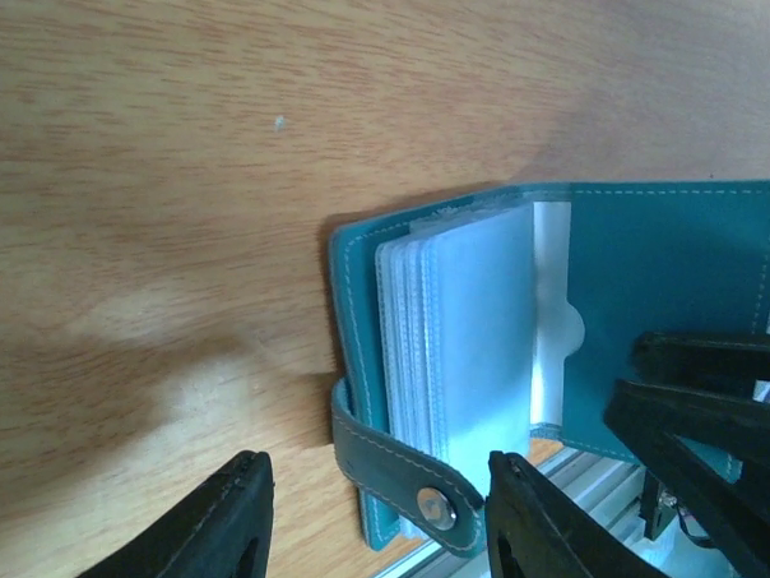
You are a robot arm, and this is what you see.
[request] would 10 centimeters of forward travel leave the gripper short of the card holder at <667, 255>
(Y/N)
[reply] N
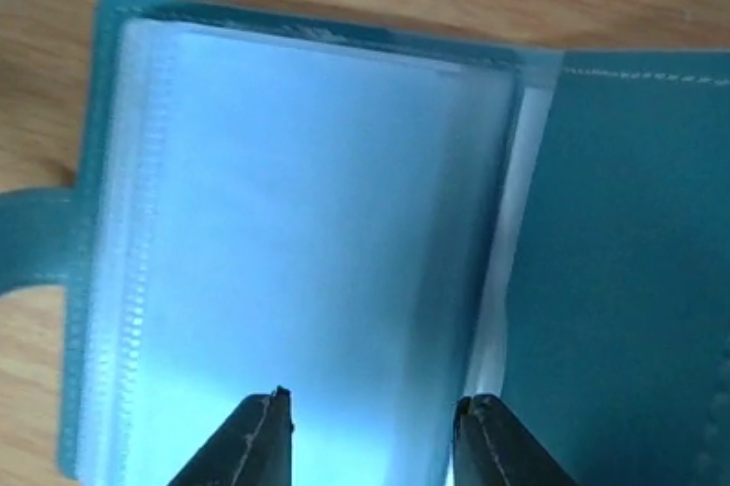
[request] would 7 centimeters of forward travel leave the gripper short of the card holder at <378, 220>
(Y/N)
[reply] N
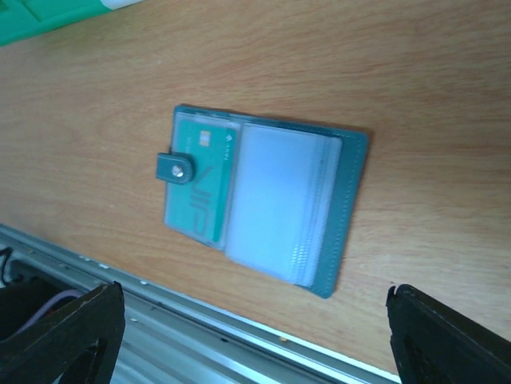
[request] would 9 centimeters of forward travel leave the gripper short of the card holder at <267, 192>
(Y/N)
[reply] Y
